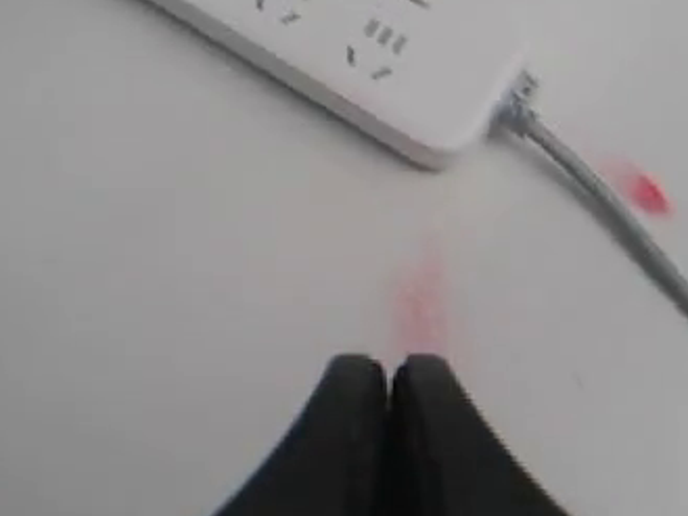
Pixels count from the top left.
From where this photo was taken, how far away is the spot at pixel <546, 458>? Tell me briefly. Roughly 38.5 centimeters.
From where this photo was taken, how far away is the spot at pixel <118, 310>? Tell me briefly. Roughly 39.5 centimeters.
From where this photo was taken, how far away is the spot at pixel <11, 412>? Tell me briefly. Roughly 38.3 centimeters.
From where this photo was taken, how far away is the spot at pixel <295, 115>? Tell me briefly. Roughly 42.0 centimeters.
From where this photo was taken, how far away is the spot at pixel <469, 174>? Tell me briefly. Roughly 41.6 centimeters.
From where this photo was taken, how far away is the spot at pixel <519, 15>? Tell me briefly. Roughly 43.8 centimeters.
